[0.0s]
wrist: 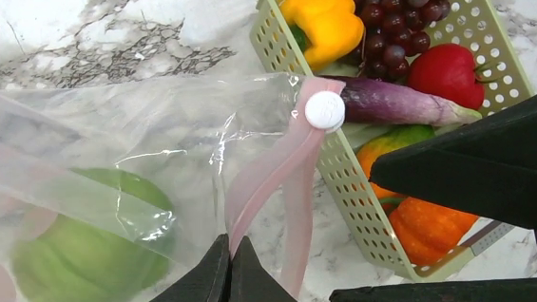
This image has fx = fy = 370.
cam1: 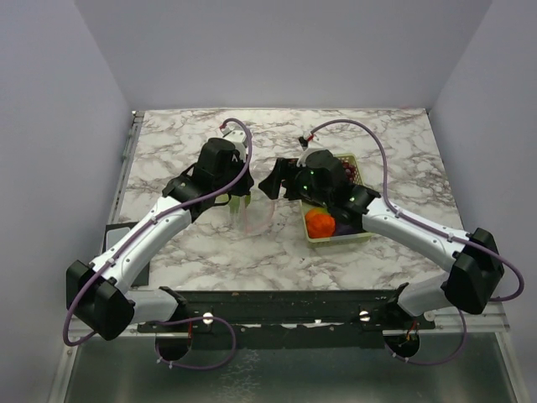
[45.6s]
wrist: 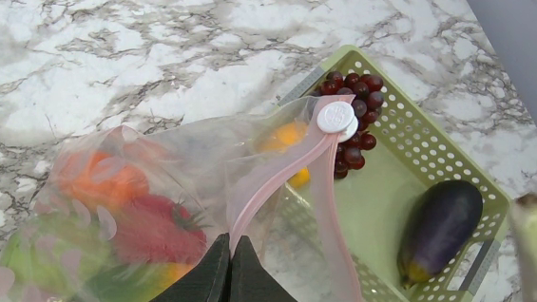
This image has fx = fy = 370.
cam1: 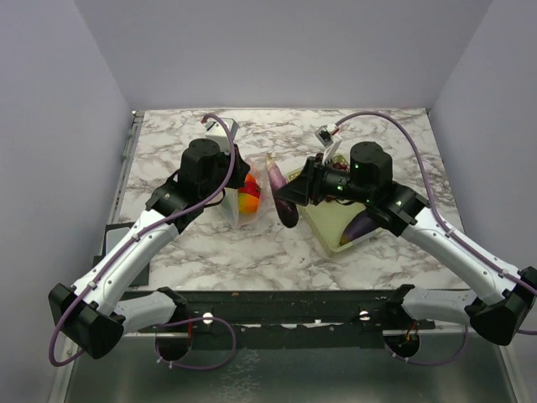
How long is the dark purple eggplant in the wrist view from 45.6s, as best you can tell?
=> The true length of the dark purple eggplant in the wrist view from 45.6s, not its pixel size, is 148mm.
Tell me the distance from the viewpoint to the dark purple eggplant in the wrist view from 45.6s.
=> Relative to the camera, the dark purple eggplant in the wrist view from 45.6s sits at a depth of 448mm.
